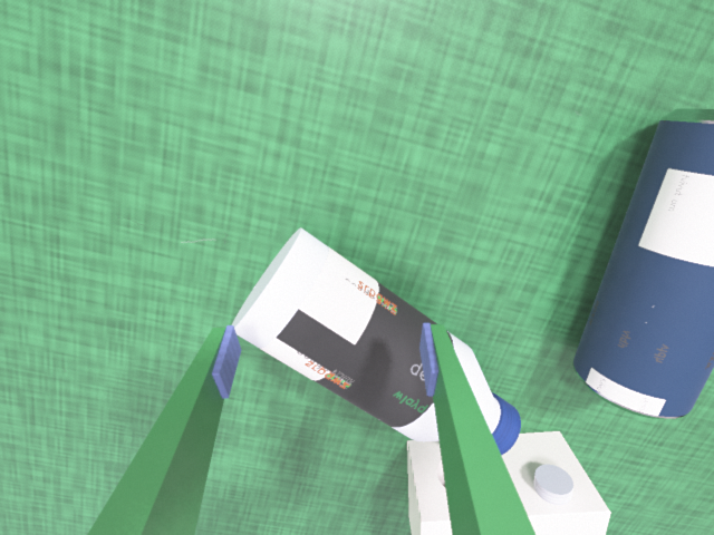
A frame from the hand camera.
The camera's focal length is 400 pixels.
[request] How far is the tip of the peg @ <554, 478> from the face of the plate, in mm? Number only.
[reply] 8
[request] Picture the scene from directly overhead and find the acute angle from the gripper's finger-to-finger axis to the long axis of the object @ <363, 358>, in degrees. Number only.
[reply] 38
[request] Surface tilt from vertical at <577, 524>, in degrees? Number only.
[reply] 90
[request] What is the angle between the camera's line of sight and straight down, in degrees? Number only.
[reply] 23
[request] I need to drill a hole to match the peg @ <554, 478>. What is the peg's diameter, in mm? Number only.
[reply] 19
